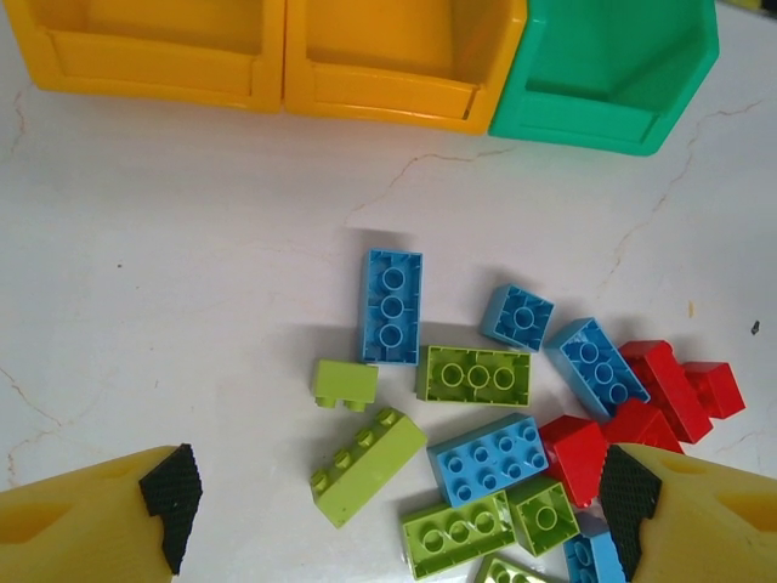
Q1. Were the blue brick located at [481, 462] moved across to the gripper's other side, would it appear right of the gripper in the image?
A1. no

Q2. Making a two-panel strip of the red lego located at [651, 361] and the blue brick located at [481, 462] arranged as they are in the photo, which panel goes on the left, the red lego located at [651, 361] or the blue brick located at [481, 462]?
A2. the blue brick

